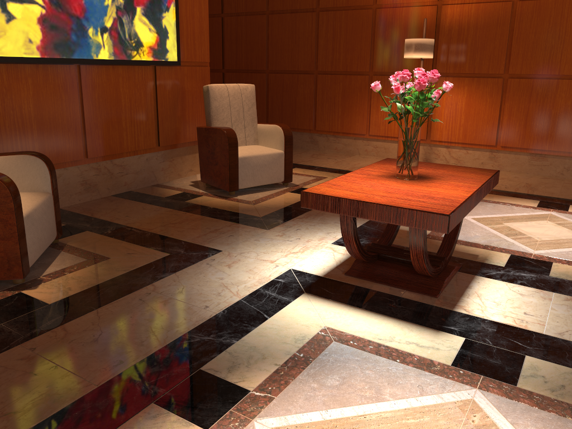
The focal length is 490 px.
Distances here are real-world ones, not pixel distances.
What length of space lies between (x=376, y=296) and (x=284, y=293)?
18.4 inches

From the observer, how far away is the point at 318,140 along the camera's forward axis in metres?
6.96

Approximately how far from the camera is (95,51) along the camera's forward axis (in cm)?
395

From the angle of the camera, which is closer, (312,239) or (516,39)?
(312,239)

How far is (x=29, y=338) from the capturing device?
2.09 m

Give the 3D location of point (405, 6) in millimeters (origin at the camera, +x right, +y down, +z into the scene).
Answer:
(1428, -2247, 5925)

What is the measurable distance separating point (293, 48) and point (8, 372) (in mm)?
5762

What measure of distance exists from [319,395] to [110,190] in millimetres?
3220

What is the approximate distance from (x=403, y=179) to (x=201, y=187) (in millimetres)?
2488

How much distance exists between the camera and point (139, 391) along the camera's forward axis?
1.75 meters

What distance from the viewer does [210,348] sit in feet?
6.65

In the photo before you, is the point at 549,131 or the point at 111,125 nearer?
the point at 111,125

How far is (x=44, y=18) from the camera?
357 cm

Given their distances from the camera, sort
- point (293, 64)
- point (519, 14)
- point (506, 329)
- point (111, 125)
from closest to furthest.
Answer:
point (506, 329) → point (111, 125) → point (519, 14) → point (293, 64)

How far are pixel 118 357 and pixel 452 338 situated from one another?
4.56ft

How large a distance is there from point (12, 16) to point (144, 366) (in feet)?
8.91

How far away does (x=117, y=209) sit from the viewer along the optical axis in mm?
3972

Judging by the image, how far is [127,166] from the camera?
452 centimetres

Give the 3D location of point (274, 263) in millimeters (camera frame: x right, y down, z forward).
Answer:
(-68, 408, 2918)

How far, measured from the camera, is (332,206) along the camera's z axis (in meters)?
2.35

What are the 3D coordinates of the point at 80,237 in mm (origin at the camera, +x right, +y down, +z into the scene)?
(-1375, 288, 3317)

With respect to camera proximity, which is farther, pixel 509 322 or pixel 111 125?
pixel 111 125

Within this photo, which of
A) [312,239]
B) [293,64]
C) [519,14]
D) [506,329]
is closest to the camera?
[506,329]
